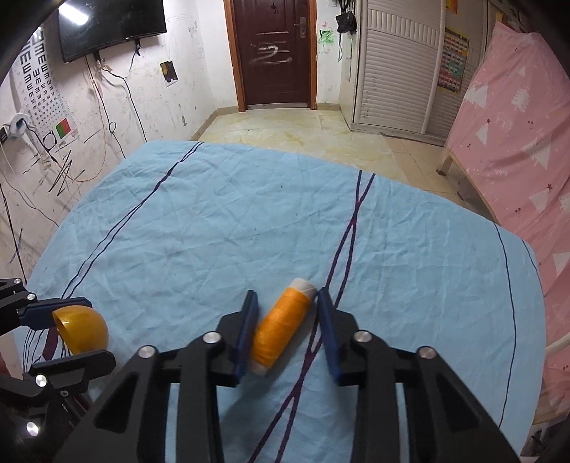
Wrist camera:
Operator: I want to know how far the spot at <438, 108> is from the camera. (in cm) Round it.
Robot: The spot at <438, 108> sits about 146 cm away.
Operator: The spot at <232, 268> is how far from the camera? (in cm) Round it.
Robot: The spot at <232, 268> sits about 15 cm away.
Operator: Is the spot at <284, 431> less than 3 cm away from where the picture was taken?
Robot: no
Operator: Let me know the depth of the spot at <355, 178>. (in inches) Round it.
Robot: 8 in from the camera.
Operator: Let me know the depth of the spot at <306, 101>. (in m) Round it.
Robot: Somewhere near 2.15 m.
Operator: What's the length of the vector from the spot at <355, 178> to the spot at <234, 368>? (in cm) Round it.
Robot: About 19 cm apart.
